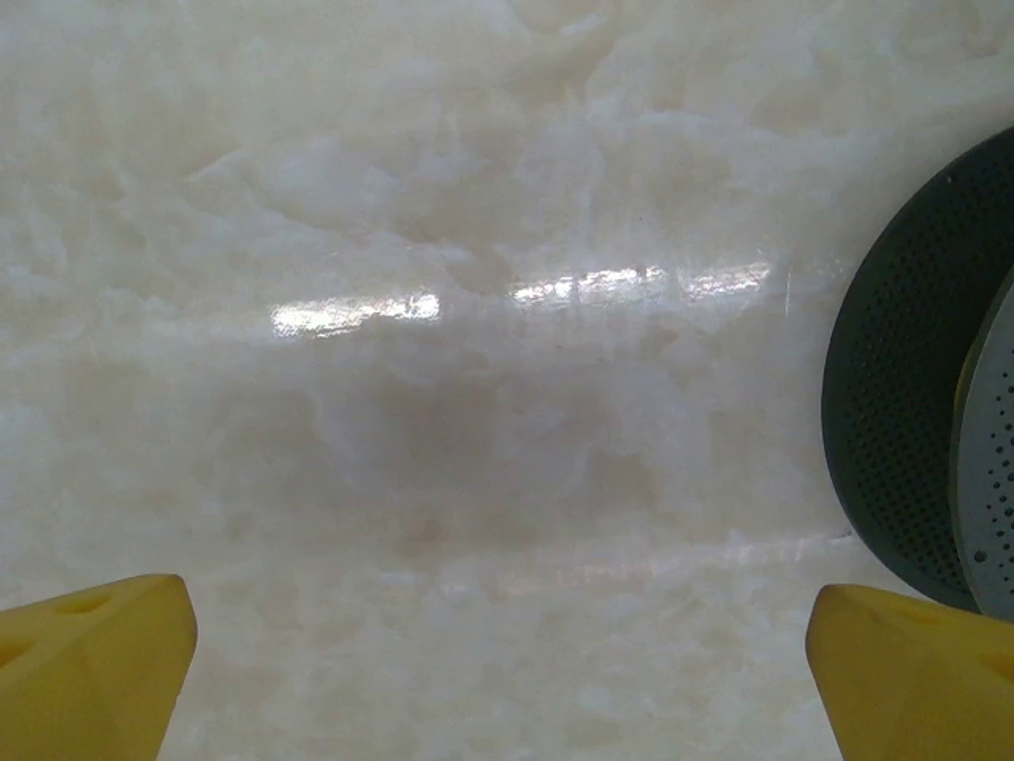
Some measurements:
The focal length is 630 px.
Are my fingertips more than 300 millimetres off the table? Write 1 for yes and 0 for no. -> 0
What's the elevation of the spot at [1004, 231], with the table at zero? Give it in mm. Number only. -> 15
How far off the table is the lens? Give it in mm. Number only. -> 223
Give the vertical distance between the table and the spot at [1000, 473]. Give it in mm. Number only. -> 68
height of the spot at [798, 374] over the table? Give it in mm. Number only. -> 0
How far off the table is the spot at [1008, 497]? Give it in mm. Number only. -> 68
